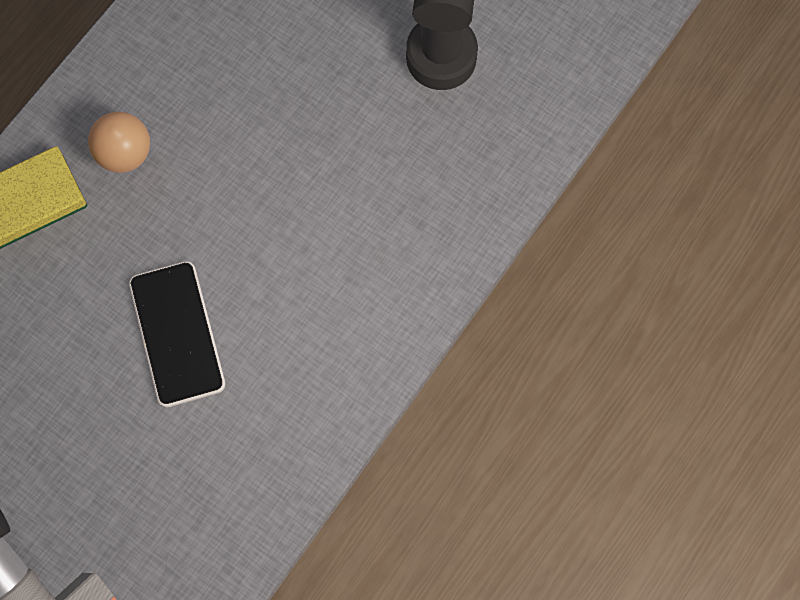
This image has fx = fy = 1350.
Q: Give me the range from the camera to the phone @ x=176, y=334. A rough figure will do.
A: 1.4 meters
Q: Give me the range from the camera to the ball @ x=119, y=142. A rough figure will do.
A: 1.5 meters
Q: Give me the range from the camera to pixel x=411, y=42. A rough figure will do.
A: 1.5 meters
